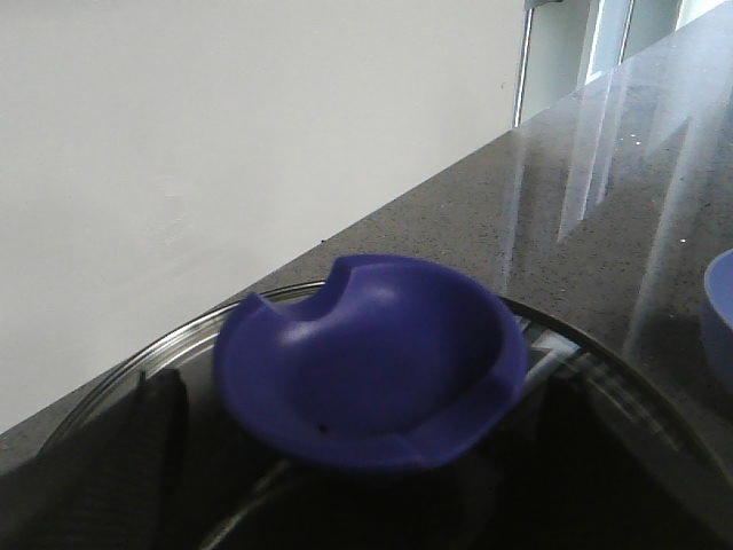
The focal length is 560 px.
**Question:** How far must the end effector move forward until its tips are level with the lighter blue bowl seen at (714,300), in centimeters?
**Answer:** 18.5 centimeters

**Question:** How far to the side of the end effector does the lighter blue bowl seen at (714,300) lie, in centimeters?
**Answer:** Right by 19.4 centimeters

